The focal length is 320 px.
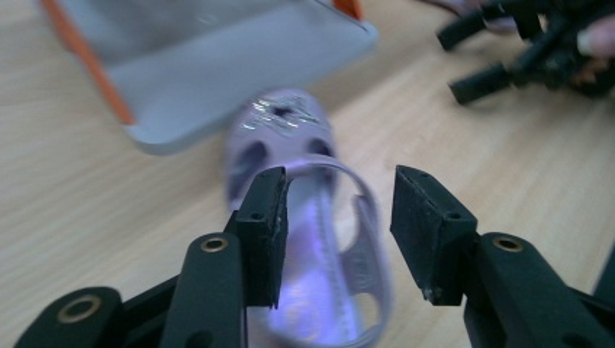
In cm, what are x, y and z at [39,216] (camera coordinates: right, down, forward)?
(-15.5, 2.5, 18.1)

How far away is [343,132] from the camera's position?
0.776 feet

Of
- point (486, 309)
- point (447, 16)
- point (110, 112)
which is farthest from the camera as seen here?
point (447, 16)

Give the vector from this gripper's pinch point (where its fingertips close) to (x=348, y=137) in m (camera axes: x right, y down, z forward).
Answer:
(0.021, -0.035, 0.121)

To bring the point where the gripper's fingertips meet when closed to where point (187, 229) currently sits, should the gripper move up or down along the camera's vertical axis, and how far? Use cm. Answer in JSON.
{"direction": "down", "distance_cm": 2.5}

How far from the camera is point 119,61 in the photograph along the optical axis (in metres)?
0.26

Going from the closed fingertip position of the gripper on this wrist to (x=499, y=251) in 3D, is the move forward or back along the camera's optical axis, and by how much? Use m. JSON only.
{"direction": "back", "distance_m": 0.050}

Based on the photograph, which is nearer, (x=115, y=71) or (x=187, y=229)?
(x=187, y=229)

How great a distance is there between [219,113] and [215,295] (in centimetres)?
18.7

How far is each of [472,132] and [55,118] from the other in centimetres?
31.3

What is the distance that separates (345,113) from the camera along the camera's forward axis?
24.9cm

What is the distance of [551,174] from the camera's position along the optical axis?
22.7 centimetres

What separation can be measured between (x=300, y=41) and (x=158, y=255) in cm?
22.1

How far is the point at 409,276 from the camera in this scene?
176mm

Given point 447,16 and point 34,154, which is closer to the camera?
point 34,154

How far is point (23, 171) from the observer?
0.20 meters

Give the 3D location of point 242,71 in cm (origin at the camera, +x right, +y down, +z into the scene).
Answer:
(-5.4, -8.5, 26.0)

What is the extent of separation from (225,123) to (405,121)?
139mm

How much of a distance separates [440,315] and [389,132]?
0.427 ft

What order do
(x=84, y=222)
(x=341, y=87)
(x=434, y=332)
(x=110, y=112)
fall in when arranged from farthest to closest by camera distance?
(x=341, y=87) > (x=110, y=112) > (x=84, y=222) > (x=434, y=332)

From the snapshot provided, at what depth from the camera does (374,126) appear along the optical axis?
24.2 centimetres

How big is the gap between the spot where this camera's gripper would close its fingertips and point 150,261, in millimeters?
118

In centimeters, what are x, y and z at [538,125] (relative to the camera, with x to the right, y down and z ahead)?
(19.1, -4.0, 25.8)

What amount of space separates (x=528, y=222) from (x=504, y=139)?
0.07m

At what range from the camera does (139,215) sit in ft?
0.61

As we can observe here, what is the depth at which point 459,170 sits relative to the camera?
22.3 cm

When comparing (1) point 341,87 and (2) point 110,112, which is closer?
(2) point 110,112
